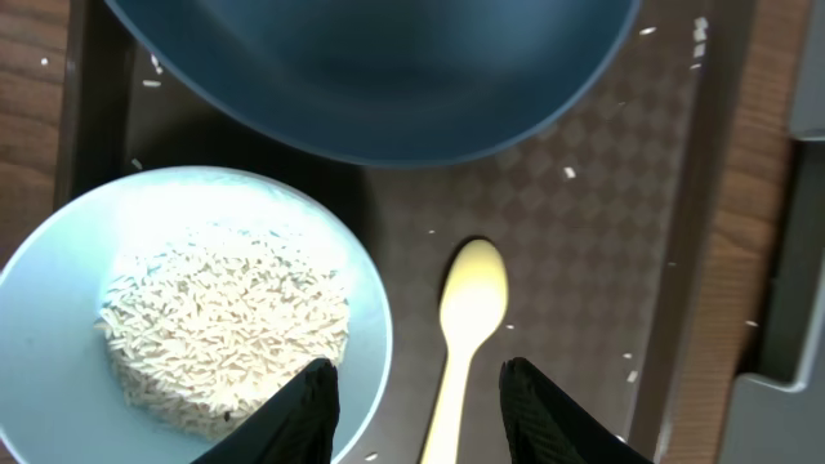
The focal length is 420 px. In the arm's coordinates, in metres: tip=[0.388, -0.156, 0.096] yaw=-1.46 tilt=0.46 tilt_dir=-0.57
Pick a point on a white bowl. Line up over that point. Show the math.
White bowl: at (70, 423)
Going straight down, the gripper lands at: (357, 301)
Gap right in the picture ≈ -0.095 m
Gap up in the picture ≈ -0.034 m
Picture right, in the arm's axes = (cos(yaw), sin(yaw)) = (cos(-1.46), sin(-1.46)) = (0.111, -0.994)
Picture up, in the arm's axes = (-sin(yaw), cos(yaw)) = (0.994, 0.111)
Move = gap right × picture right + gap up × picture up = -0.095 × (0.111, -0.994) + (-0.034) × (0.994, 0.111) = (-0.044, 0.091) m
Target = tip + move = (0.388, -0.156) + (-0.044, 0.091) = (0.344, -0.065) m
Distance to move = √((-0.044)² + 0.091²) = 0.101 m
Lined up to begin with (within 0.02 m)? 0.101 ≥ 0.02, so no
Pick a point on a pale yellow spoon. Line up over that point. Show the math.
Pale yellow spoon: at (473, 298)
Going straight down, the gripper lands at: (357, 301)
Gap right in the picture ≈ 0.060 m
Gap up in the picture ≈ -0.009 m
Picture right, in the arm's axes = (cos(yaw), sin(yaw)) = (cos(-1.46), sin(-1.46)) = (0.111, -0.994)
Picture up, in the arm's axes = (-sin(yaw), cos(yaw)) = (0.994, 0.111)
Move = gap right × picture right + gap up × picture up = 0.060 × (0.111, -0.994) + (-0.009) × (0.994, 0.111) = (-0.002, -0.061) m
Target = tip + move = (0.388, -0.156) + (-0.002, -0.061) = (0.386, -0.217) m
Distance to move = √((-0.002)² + (-0.061)²) = 0.061 m
Lined up to begin with (within 0.02 m)? 0.061 ≥ 0.02, so no
